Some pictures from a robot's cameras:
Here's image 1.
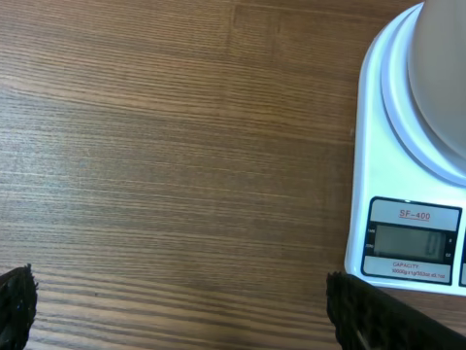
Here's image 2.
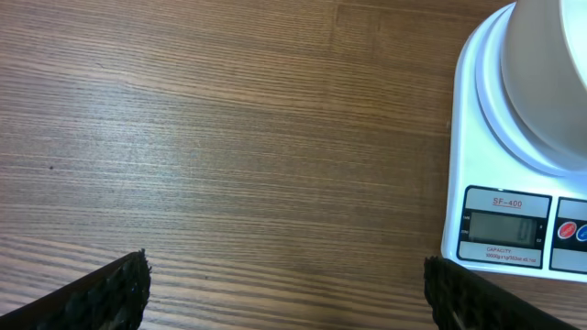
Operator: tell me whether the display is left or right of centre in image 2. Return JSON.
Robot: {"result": "right"}
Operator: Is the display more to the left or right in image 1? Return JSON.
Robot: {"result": "right"}
